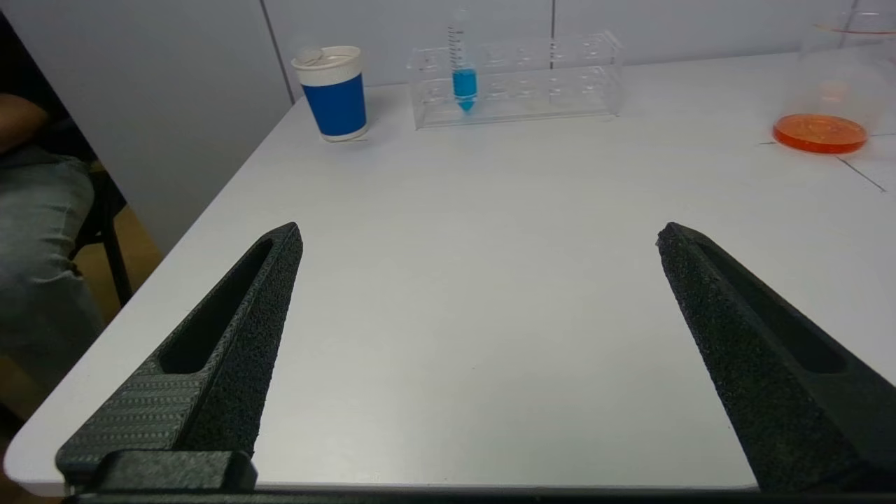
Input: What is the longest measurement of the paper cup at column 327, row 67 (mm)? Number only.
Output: 118
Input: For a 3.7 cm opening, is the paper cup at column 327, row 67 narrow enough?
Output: No.
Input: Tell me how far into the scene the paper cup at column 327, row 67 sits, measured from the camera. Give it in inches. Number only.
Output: 19.3
